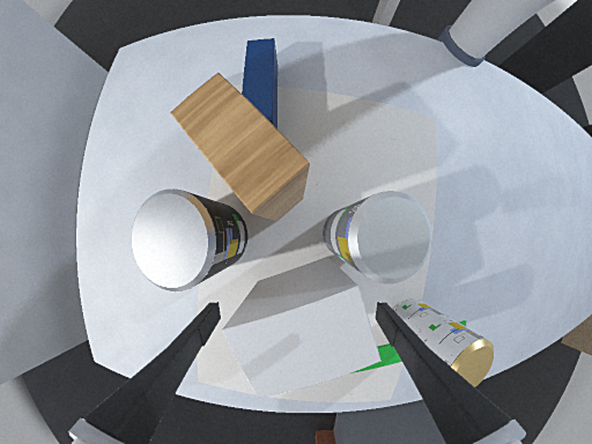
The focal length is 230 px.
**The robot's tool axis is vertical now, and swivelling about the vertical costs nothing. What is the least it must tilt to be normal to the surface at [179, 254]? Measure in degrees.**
0°

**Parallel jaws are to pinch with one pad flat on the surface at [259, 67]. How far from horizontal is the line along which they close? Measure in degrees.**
90°

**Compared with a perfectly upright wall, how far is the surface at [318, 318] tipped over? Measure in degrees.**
90°

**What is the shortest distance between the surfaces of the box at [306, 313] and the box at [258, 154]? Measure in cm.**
5.5cm

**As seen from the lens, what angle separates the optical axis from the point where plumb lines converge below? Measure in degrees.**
1°

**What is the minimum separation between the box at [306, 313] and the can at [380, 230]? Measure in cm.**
0.6cm

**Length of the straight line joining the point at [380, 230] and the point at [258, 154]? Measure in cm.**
7.5cm

